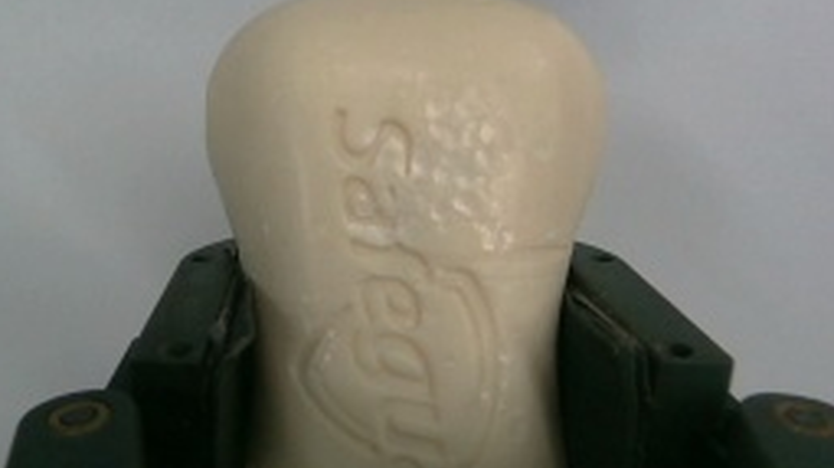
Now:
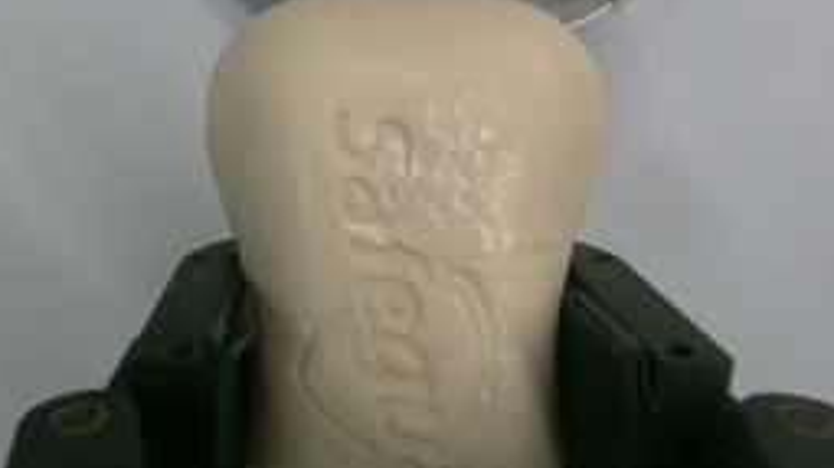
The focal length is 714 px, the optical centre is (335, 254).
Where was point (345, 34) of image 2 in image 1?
moved
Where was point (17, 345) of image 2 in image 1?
[97, 226]
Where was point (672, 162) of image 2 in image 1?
out of view
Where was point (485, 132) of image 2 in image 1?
moved
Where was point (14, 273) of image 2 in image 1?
[88, 152]
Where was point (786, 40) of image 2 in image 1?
out of view
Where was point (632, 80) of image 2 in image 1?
out of view
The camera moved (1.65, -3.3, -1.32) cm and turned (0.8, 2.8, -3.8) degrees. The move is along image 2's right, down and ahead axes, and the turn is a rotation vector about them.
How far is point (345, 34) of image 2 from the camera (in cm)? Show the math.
In image 1: it moved, so can't triangulate
Estimated depth ≈ 7.2 cm
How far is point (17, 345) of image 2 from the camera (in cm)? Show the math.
In image 1: (97, 226)
Lens distortion: small
Corrected for the turn = (97, 226) rotated by (-0.8, -2.8, 3.8) degrees = (60, 218)
Parallax in y = 218 - 345 = -127 px
Pixels from centre = 218 - 254 = -36 px
Depth = (focal length × move down - pixels from centre × move ahead) / parallax = (714 × (-3.3) - (-36) × (-1.32)) / (-127) = (-2356.2 - 47.52) / (-127) = -2403.72 / (-127) = 18.9 cm
